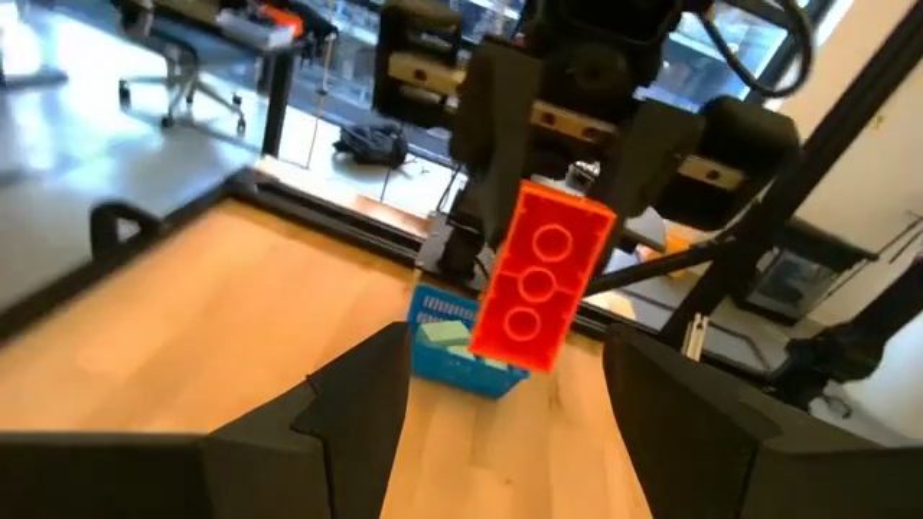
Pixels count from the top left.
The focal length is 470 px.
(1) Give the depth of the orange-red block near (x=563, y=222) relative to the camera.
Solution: Roughly 14.4 centimetres.
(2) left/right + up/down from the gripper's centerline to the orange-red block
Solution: Translate 2.0 centimetres to the right and 1.8 centimetres up.
